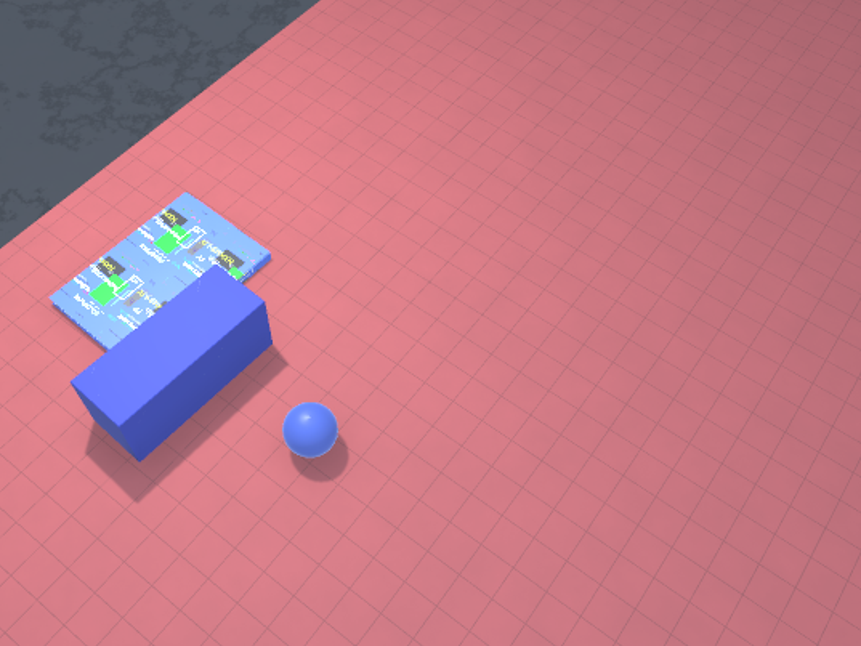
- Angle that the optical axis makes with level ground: 57°
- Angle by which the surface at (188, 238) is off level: 0°
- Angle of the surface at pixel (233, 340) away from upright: 1°
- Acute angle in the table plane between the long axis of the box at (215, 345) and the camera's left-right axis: 51°
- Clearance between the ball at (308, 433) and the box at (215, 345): 88mm
